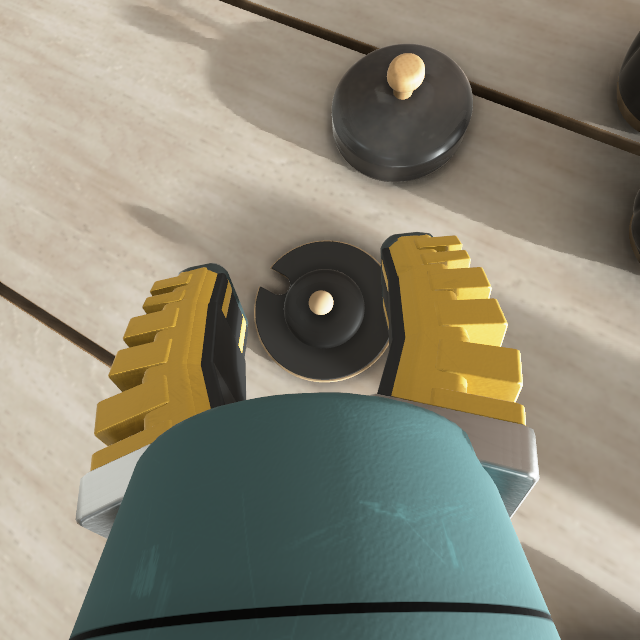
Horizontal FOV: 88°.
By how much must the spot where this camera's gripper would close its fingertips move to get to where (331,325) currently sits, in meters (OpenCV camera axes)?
(0.011, 0.010, 0.078)

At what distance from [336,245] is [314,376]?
0.277 feet

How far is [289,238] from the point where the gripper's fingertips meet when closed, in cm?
11.7

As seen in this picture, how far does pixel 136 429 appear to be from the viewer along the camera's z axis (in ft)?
0.236

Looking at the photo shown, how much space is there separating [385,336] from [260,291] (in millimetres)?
84

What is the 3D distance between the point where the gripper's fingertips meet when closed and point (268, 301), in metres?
0.096

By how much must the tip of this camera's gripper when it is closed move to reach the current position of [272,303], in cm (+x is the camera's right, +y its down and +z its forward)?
(-2.6, -0.4, 9.1)

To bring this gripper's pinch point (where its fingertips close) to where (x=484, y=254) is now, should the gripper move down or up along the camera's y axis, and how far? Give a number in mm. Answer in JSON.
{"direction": "up", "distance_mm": 35}

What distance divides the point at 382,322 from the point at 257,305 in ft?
0.262

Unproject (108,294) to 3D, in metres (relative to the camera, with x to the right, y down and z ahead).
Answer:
(-0.150, -0.018, 0.232)

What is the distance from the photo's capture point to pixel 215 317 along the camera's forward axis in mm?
96

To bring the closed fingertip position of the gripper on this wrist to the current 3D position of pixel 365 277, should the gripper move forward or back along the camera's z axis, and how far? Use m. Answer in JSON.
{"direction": "forward", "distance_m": 0.087}

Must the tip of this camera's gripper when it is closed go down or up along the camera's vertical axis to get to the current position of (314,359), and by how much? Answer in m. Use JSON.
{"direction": "down", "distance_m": 0.031}

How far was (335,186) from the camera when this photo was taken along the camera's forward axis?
8.88 inches

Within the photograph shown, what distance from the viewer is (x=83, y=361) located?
22.5cm

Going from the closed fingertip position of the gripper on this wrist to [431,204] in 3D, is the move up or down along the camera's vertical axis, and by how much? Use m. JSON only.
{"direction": "up", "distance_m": 0.069}

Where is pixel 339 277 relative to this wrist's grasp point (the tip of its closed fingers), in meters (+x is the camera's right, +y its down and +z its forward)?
(0.016, -0.020, 0.085)

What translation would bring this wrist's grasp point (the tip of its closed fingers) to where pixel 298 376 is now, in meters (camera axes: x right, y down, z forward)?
(-0.009, 0.042, 0.084)

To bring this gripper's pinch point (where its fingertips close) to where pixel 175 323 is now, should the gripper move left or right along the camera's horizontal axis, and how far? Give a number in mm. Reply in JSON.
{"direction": "left", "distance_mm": 37}

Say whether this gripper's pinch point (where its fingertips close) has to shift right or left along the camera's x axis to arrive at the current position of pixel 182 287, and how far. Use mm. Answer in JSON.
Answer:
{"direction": "left", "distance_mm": 41}
